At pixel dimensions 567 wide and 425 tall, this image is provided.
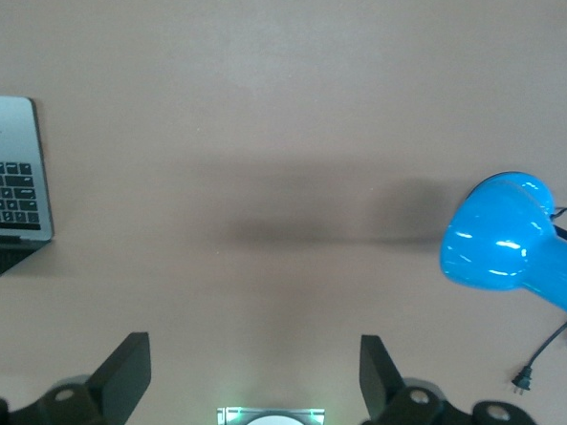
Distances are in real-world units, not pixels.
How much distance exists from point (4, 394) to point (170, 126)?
0.583m

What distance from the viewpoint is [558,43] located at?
500 millimetres

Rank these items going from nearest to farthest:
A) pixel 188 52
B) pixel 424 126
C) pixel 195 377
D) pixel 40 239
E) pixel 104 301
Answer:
pixel 188 52 → pixel 424 126 → pixel 40 239 → pixel 104 301 → pixel 195 377

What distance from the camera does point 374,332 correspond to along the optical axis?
2.084ft

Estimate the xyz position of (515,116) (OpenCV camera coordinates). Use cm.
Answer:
(33.6, -13.8, 52.9)

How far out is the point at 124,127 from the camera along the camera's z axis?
0.525 meters

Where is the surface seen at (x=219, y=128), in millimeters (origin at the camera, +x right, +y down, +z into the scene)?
(-91, -120, 527)

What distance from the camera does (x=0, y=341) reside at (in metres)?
0.629

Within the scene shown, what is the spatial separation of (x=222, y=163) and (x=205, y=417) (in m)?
0.480

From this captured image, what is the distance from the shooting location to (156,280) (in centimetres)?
59.8

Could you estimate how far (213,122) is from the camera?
525mm

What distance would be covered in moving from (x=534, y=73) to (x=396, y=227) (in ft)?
0.947

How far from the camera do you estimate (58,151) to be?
533 mm

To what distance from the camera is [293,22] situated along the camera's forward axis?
1.597 feet

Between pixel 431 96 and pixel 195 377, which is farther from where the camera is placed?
pixel 195 377

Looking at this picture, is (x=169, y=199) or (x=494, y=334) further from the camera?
(x=494, y=334)

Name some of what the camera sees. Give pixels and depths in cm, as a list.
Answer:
- laptop (10, 170): 53.4 cm
- lamp (497, 231): 33.0 cm

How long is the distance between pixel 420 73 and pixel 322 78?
0.445 ft
